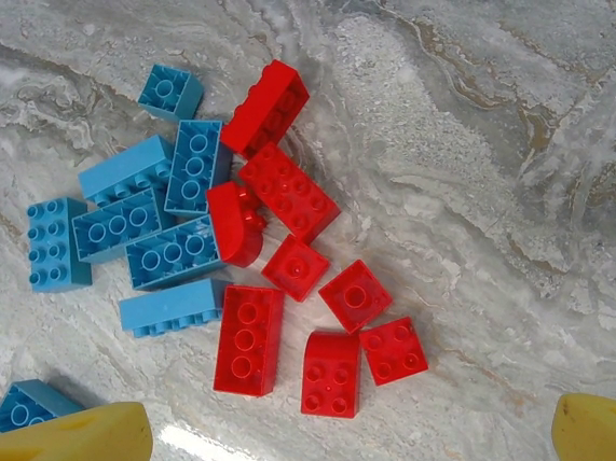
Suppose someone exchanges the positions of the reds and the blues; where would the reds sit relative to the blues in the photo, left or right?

left

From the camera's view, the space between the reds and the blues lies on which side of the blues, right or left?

right

